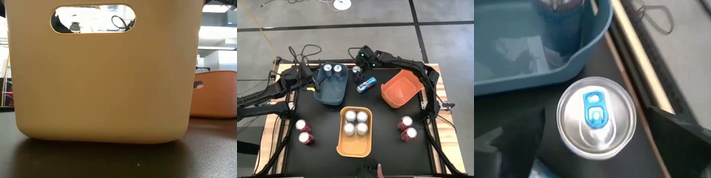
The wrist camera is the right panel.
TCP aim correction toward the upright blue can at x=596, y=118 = Right by 0 mm and down by 4 mm.
